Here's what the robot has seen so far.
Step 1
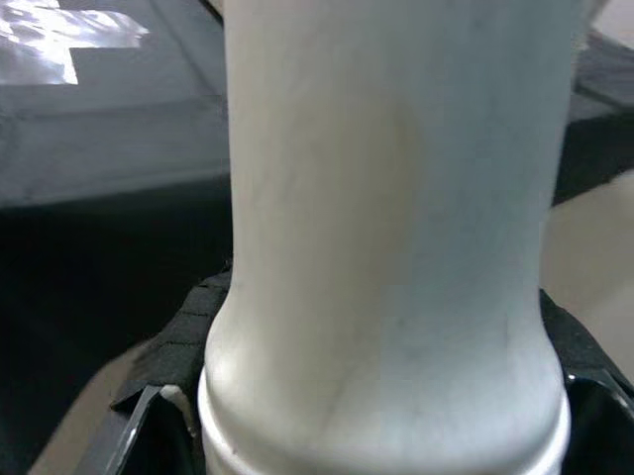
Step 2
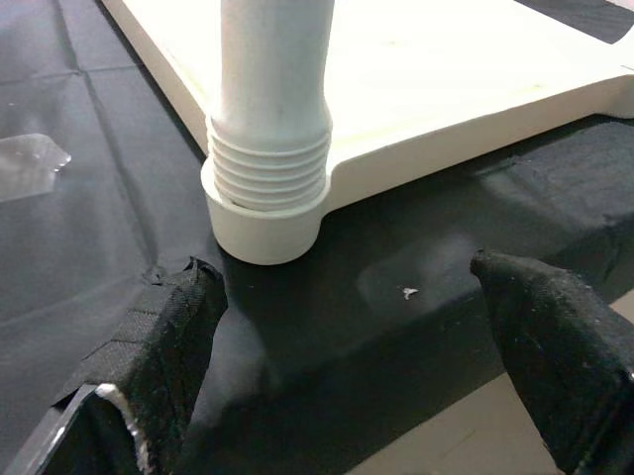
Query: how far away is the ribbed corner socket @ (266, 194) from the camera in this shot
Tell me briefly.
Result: Approximately 15.9 centimeters.
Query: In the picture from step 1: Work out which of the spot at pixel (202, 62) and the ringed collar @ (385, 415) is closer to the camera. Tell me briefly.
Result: Going with the ringed collar @ (385, 415).
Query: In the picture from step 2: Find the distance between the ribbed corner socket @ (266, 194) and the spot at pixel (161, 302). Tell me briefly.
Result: It comes to 8.8 centimeters.
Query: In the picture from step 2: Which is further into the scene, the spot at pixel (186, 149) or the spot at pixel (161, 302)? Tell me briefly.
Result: It's the spot at pixel (186, 149).
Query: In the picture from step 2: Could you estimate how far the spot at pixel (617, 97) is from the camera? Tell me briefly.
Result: Its depth is about 33.0 centimeters.
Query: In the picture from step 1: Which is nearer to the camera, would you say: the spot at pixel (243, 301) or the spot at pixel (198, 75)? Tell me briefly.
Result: Pretty sure it's the spot at pixel (243, 301).
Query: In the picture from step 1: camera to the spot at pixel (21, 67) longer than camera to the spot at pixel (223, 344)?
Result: Yep.
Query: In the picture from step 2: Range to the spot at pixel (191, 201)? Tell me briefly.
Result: That's 22.0 centimeters.
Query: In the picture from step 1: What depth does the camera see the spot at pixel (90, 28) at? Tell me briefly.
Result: Looks like 26.8 centimeters.
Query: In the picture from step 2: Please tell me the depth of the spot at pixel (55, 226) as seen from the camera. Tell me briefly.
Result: 19.7 centimeters or so.
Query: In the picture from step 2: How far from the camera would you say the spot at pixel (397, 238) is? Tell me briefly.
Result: Around 21.9 centimeters.
